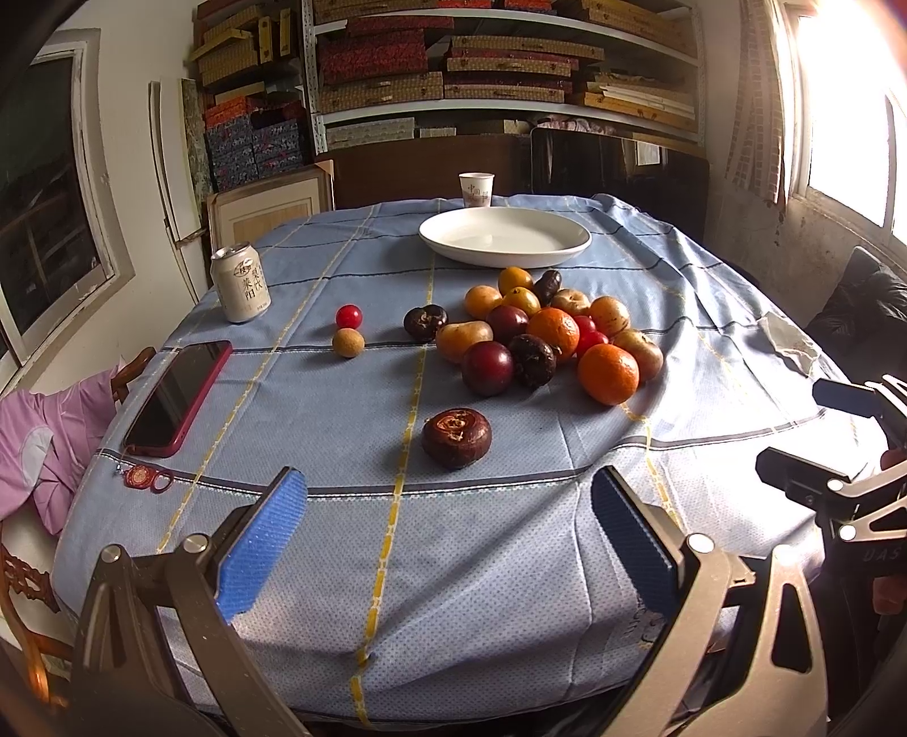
1. For a two-finger grasp, how wide is the dark maroon fruit @ (454, 436)? Answer in centimetres.
Approx. 4.0 centimetres
2. Calculate the distance from the dark maroon fruit @ (454, 436) to the small red fruit @ (347, 316). Answer in centimetres.
Approx. 19.8 centimetres
